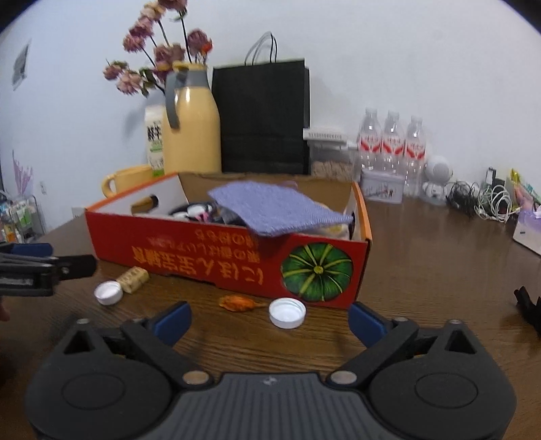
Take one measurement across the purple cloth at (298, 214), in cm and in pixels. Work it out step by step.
Actual span: about 13.9 cm
Edges: (214, 202), (352, 222)
Apparent span = sqrt((352 - 214)^2 + (222 - 202)^2) = 139 px
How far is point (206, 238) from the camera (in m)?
0.22
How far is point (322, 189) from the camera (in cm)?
39.5
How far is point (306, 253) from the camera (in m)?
0.20
